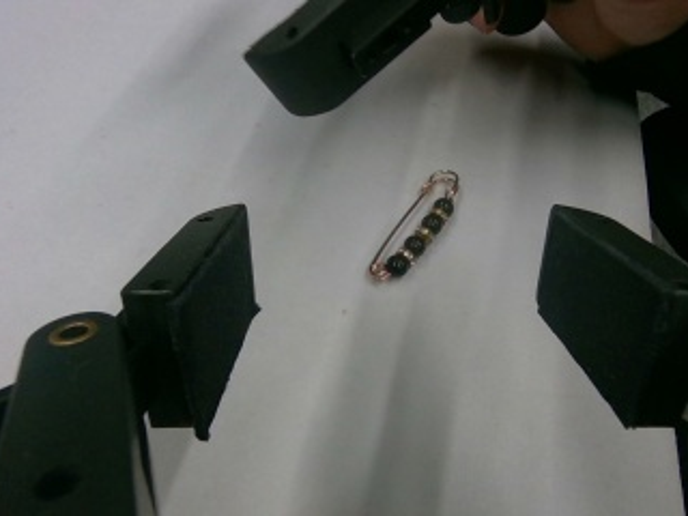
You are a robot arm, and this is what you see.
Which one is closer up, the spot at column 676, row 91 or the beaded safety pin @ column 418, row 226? The beaded safety pin @ column 418, row 226.
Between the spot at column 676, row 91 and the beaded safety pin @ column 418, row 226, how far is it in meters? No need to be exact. 0.14 meters.
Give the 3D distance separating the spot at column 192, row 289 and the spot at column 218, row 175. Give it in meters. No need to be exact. 0.11 meters.
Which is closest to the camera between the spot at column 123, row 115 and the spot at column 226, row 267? The spot at column 226, row 267.
